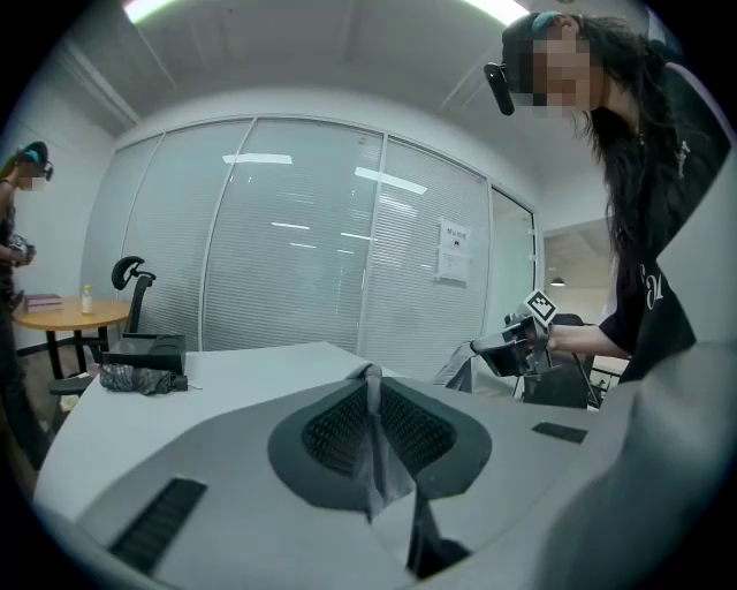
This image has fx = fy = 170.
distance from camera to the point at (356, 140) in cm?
110.0

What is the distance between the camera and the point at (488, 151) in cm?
142.3

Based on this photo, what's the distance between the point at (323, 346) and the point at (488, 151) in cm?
256.5

